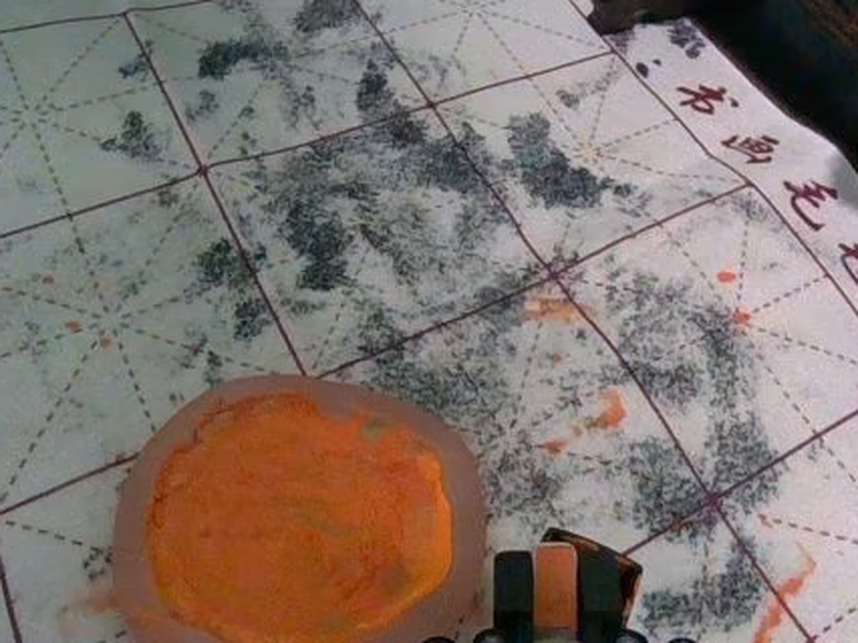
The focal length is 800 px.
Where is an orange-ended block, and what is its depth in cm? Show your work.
Location: (558, 587)
Endpoints: (555, 543), (555, 635)
Span in the image = 635 − 543 = 92 px
Actual span ≈ 1.7 cm
Depth = focal length × actual span / span in the image = 800 × 1.7 / 92 = 14.8 cm
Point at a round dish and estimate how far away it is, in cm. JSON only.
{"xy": [299, 531], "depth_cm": 21.5}
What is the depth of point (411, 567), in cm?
21.8
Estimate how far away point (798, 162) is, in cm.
34.5
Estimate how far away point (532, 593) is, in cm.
14.6
